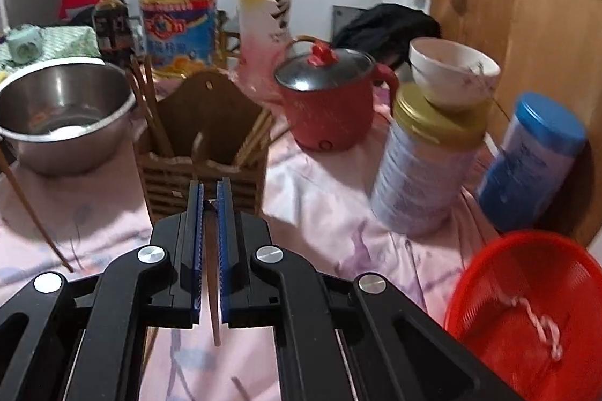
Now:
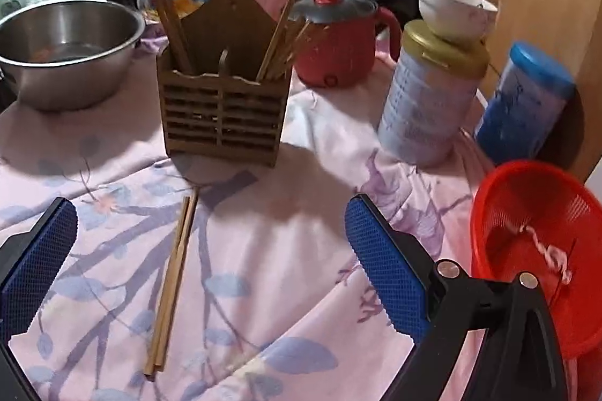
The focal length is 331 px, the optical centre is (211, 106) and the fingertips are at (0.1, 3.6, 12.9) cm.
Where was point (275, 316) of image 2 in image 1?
[235, 390]
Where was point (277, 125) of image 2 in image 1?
[254, 207]
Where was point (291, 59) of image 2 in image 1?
[266, 142]
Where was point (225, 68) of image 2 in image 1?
[199, 152]
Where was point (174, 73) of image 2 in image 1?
[150, 156]
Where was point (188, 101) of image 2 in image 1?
[165, 183]
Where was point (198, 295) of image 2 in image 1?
[165, 365]
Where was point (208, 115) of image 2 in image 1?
[186, 195]
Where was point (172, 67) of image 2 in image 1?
[150, 148]
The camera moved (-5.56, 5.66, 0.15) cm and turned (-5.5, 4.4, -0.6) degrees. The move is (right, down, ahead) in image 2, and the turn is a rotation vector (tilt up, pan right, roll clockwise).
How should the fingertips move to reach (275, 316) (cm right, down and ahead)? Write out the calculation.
Same point in image 1: (235, 390)
Lens distortion: too large to triangulate
Depth ≈ 24.4 cm
Right of the camera ≈ 5.7 cm
Down from the camera ≈ 18.5 cm
From the fingertips = (right, down, depth) - fingertips = (5.7, 18.5, 24.4) - (0.1, 3.6, 12.9) = (5.6, 14.9, 11.5) cm
If I closed now, would that point be between the fingertips? no
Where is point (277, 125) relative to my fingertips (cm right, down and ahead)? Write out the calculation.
Same point in image 1: (254, 207)
Lens distortion: small
With the camera's turn undone = (254, 207) rotated by (5.5, -4.4, 0.6) degrees = (227, 173)
Shift in x = 227 - 277 = -50 px
Pixels from centre = 227 - 211 = 16 px
Depth = (focal length · move right - pixels from centre · move ahead) / shift = (331 · (-5.56) - 16 · 0.15) / (-50) = (-1840.36 - 2.4) / (-50) = -1842.76 / (-50) = 36.9 cm
Right of the camera ≈ 7.5 cm
Down from the camera ≈ 2.2 cm
From the fingertips = (right, down, depth) - fingertips = (7.5, 2.2, 36.9) - (0.1, 3.6, 12.9) = (7.4, -1.4, 24.0) cm
If I closed now, would that point be between the fingertips? no
